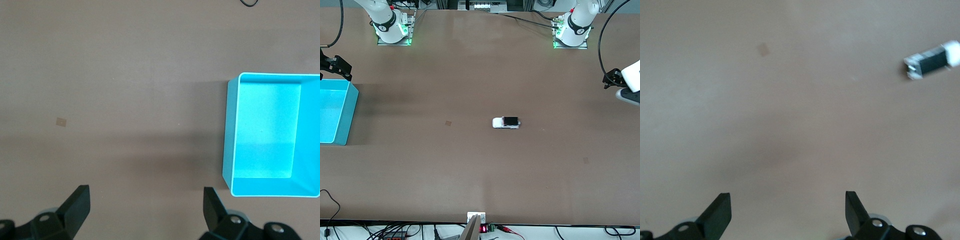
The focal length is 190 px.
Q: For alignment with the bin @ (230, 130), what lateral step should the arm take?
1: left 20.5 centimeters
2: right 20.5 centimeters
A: 2
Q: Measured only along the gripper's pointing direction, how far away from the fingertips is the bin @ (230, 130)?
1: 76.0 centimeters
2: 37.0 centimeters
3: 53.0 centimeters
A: 2
